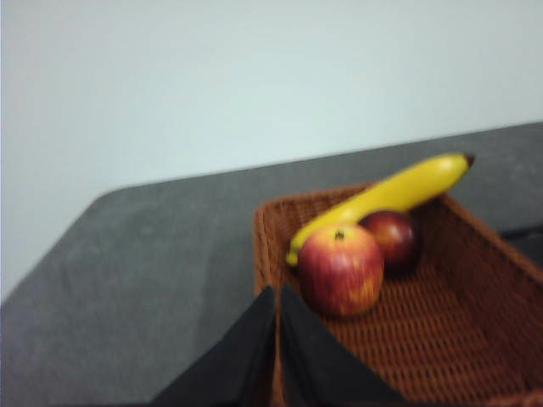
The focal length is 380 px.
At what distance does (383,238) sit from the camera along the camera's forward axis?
0.331 meters

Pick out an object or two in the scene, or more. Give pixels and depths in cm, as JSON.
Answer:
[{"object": "apple", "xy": [339, 268], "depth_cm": 28.6}, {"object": "darker fruit", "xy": [392, 240], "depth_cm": 33.0}, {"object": "banana", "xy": [390, 197], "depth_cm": 37.3}, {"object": "basket", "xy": [458, 340], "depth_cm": 28.3}]

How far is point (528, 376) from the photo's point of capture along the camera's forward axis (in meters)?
0.242

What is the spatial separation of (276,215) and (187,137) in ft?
1.109

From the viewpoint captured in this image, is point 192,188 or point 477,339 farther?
point 192,188

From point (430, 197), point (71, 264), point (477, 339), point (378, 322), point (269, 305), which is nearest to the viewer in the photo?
point (269, 305)

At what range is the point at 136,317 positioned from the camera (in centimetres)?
36.6

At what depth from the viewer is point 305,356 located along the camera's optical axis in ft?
0.263

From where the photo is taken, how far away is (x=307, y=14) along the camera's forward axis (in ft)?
2.015

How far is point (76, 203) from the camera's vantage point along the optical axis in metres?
0.712

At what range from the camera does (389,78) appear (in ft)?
2.220

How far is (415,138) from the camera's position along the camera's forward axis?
0.735m

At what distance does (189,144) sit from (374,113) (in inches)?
13.35

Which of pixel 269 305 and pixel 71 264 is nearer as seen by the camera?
pixel 269 305

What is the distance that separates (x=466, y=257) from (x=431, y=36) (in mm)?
477

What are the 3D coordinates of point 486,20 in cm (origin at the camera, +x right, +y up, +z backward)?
(35.4, 31.2, -65.6)

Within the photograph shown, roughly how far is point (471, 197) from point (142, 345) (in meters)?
0.424

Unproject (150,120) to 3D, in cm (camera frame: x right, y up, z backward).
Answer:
(-22.0, 14.4, -66.8)
